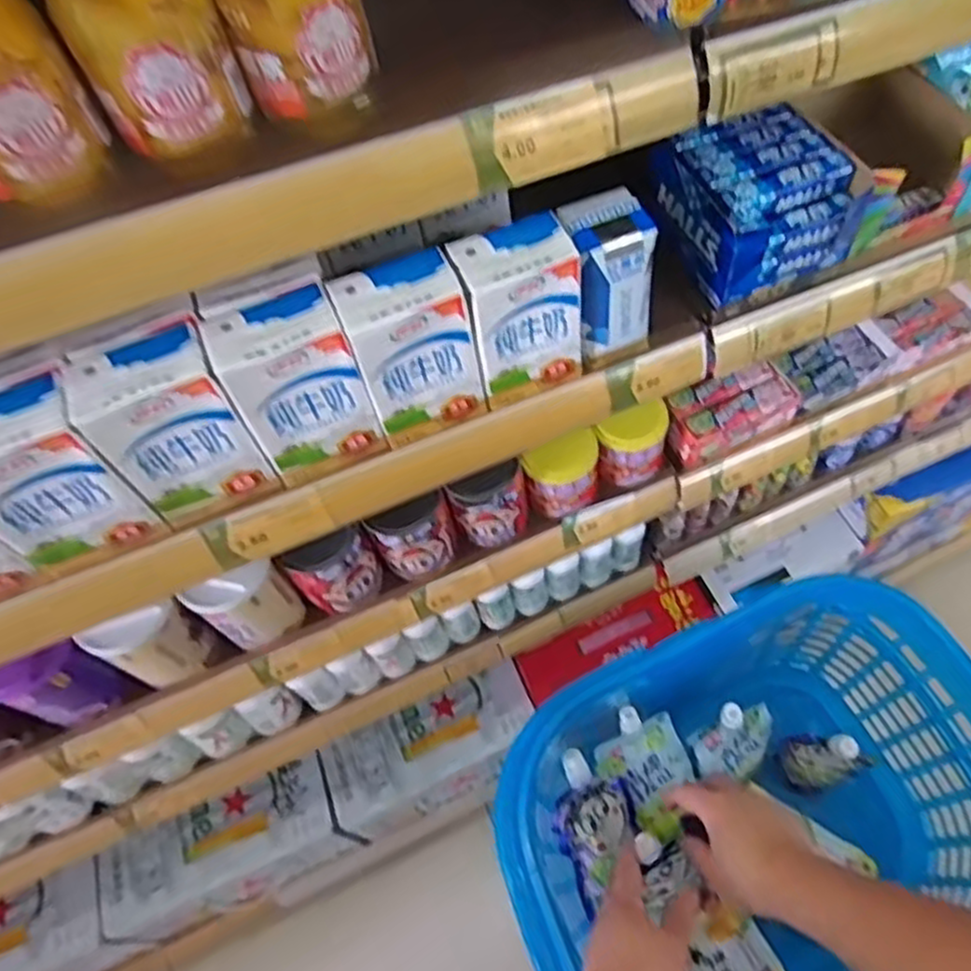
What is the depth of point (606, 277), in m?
0.44
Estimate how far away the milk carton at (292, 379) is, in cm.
42.0
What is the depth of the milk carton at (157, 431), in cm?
40.9
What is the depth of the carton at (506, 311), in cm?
44.4
